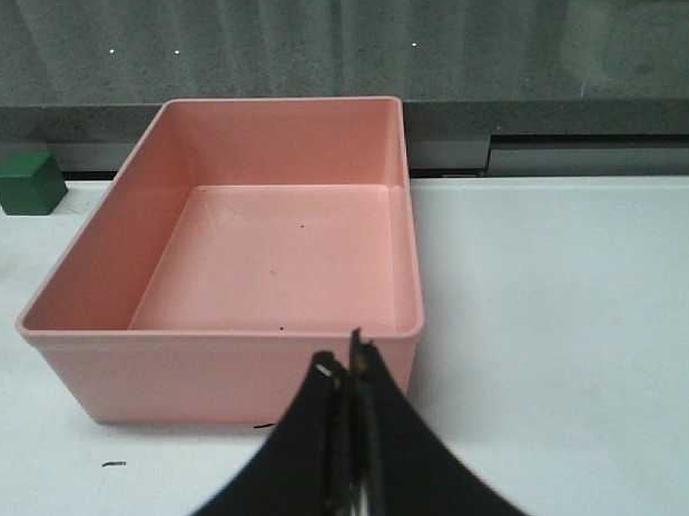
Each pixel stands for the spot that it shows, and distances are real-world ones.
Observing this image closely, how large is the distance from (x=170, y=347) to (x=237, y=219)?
0.258 m

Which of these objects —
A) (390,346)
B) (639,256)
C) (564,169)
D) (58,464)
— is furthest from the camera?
(564,169)

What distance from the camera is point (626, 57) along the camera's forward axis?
625 mm

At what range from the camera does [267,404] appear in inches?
14.15

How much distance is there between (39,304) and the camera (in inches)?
13.33

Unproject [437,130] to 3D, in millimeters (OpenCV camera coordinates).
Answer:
(99, -134, 576)

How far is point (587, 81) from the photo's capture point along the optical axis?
577mm

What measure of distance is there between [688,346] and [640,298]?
54 mm

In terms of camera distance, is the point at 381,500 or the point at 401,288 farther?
the point at 401,288

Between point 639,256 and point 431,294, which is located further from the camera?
point 639,256

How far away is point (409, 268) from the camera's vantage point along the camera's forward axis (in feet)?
1.193

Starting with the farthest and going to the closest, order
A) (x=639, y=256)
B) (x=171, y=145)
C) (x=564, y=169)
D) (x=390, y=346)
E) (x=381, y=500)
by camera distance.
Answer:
(x=564, y=169), (x=171, y=145), (x=639, y=256), (x=390, y=346), (x=381, y=500)

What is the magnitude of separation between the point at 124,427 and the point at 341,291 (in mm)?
196

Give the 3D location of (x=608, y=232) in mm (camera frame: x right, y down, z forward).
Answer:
(252, -24, 531)

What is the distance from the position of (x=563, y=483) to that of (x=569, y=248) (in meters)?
0.237

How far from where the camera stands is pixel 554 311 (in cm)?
45.6

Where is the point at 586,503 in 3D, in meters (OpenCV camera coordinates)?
(0.144, 0.146, 0.336)

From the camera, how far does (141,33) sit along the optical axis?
2.425 feet

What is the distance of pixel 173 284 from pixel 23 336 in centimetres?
17.5

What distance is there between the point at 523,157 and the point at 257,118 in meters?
0.291

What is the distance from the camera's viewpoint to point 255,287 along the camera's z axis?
0.482 m

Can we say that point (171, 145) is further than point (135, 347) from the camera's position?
Yes

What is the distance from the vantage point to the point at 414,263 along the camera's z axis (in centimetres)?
34.5
